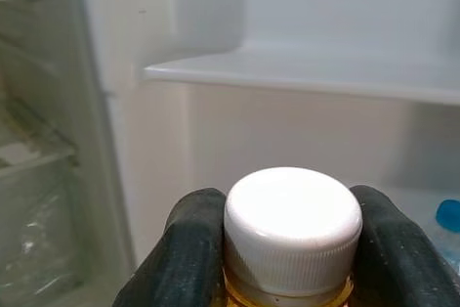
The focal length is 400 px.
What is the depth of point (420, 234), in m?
0.07
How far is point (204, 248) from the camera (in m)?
0.07
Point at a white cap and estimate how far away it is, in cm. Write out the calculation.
Pixel: (293, 219)
Edge pixels: (226, 238), (357, 238)
Size in the image = 357 - 226 = 131 px
Physical size: about 2.5 cm
Distance from the camera = focal length * physical size / size in the image = 400 * 2.5 / 131 = 7.6 cm
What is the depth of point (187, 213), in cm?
7.9
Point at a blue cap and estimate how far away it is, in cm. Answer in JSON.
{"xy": [456, 216], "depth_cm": 31.1}
